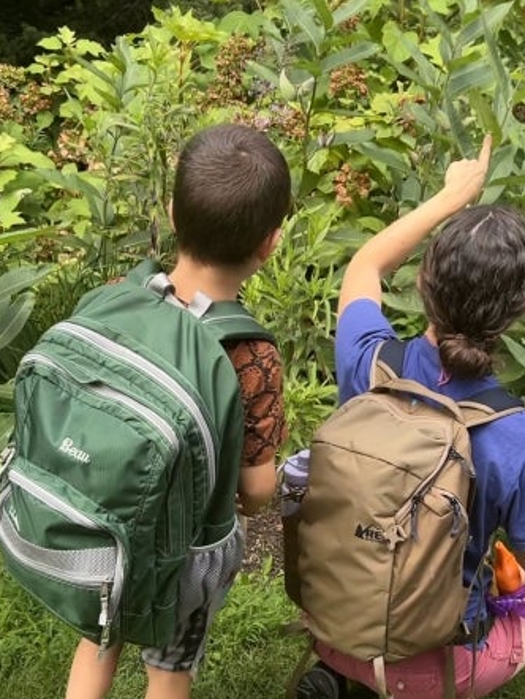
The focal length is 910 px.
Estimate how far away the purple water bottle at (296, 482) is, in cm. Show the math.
Edge pixels: (295, 453), (291, 514)
Real span ≈ 14.7 cm
Span in pixels = √((295 - 291)² + (514 - 453)²) = 61 px
Distance = focal length · real span / span in pixels = 910 · 14.7 / 61 = 219.3 cm
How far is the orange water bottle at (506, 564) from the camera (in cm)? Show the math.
Edge pixels: (499, 540), (505, 594)
Real span ≈ 15.3 cm
Span in pixels = √((505 - 499)² + (594 - 540)²) = 54 px
Distance = focal length · real span / span in pixels = 910 · 15.3 / 54 = 257.8 cm
